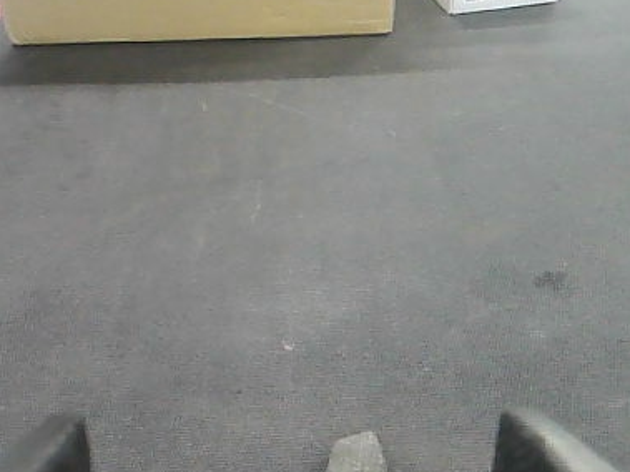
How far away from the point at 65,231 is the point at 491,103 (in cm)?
43.3

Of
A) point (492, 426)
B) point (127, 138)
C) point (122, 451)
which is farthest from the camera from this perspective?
point (127, 138)

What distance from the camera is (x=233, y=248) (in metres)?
0.617

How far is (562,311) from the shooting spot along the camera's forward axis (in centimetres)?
53.7

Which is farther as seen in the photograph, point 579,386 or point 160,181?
point 160,181

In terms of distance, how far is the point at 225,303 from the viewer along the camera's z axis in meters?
0.562

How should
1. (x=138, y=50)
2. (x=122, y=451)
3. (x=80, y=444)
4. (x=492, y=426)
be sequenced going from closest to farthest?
(x=80, y=444) → (x=122, y=451) → (x=492, y=426) → (x=138, y=50)

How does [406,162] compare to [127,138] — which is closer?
[406,162]

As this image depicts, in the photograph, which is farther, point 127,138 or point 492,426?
point 127,138

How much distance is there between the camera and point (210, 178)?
70.4cm

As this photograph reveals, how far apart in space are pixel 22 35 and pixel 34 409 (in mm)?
651

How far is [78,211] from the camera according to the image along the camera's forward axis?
592 mm

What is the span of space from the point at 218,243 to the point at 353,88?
29.9cm

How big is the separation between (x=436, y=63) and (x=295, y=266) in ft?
1.303

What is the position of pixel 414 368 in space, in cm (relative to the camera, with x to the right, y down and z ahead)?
(6.0, 8.0, 49.6)

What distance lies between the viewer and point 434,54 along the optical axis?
36.23 inches

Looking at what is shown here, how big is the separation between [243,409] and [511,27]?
0.663m

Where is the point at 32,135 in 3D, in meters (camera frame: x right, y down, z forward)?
(-0.270, -0.096, 0.786)

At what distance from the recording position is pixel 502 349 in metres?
0.509

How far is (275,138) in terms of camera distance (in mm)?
765

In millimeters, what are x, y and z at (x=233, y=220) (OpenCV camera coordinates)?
(-65, -12, 648)

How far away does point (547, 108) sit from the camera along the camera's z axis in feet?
2.605

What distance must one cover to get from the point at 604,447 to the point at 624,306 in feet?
0.422
